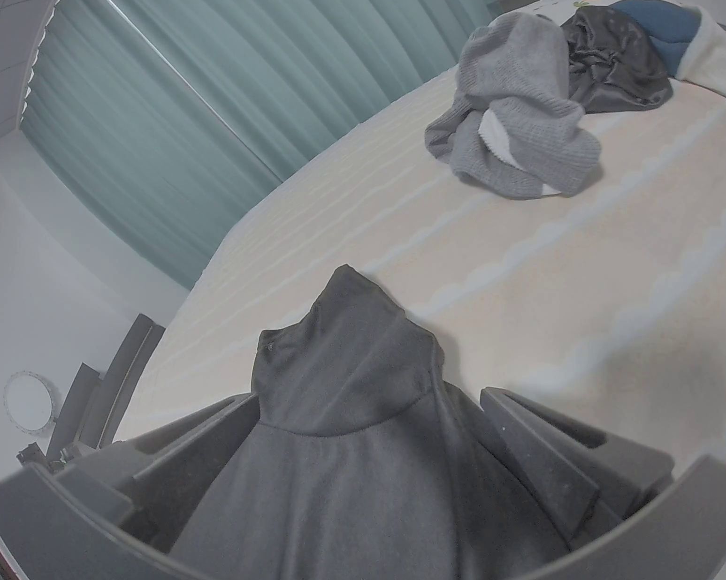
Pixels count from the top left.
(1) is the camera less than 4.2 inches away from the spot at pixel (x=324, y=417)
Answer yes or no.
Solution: No.
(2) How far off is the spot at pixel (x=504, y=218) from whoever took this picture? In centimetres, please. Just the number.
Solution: 16.8
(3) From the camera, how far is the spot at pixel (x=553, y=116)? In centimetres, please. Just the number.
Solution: 12.0
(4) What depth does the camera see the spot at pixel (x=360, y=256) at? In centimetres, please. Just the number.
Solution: 25.9
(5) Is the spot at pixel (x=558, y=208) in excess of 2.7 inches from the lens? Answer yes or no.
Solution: Yes.
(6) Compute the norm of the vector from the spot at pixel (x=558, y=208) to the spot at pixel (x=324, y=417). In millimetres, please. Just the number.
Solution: 220
